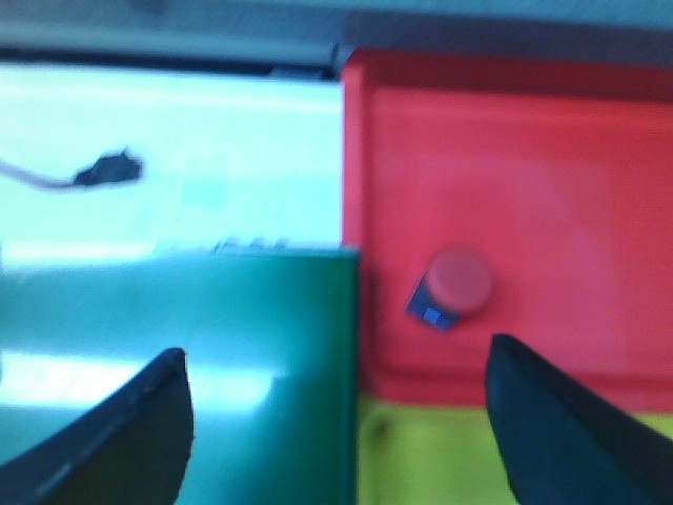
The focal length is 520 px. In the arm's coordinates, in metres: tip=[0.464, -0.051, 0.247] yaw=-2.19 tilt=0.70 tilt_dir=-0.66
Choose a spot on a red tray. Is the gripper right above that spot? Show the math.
Red tray: pixel (536, 163)
Where the gripper would land: (337, 405)
Offset right in the picture ≈ 0.153 m
Offset up in the picture ≈ 0.171 m
Picture right, in the arm's axes = (cos(yaw), sin(yaw)) = (cos(-2.19), sin(-2.19)) = (-0.580, -0.814)
Picture up, in the arm's axes = (-sin(yaw), cos(yaw)) = (0.814, -0.580)
Move = offset right * picture right + offset up * picture up = 0.153 * (-0.580, -0.814) + 0.171 * (0.814, -0.580) = (0.050, -0.224) m
Target = tip + move = (0.464, -0.051) + (0.050, -0.224) = (0.514, -0.275) m
Length of the move = sqrt(0.050^2 + (-0.224)^2) = 0.230 m
Lined up (within 0.02 m)? 0.230 >= 0.02, so no
